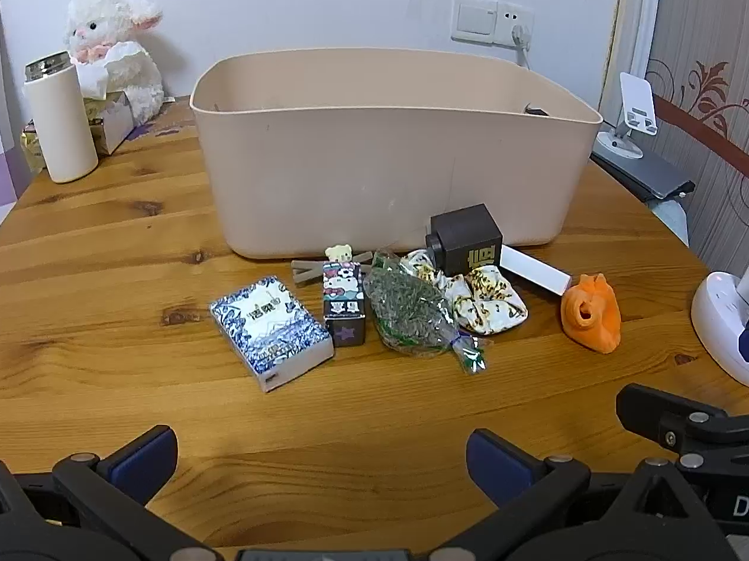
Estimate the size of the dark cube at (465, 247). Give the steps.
Real size ≈ 4.1 cm
Edge pixels: (455, 210), (471, 269)
Size in pixels = √((471 - 455)² + (269 - 210)²) = 61 px
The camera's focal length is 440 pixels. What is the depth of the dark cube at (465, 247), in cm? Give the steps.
Distance from the camera = focal length · real size / size in pixels = 440 · 4.1 / 61 = 29.6 cm
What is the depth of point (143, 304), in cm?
29.8
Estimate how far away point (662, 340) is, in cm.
26.7
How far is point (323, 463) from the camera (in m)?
0.214
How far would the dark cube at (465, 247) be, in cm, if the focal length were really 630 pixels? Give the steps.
Distance from the camera = focal length · real size / size in pixels = 630 · 4.1 / 61 = 42.3 cm
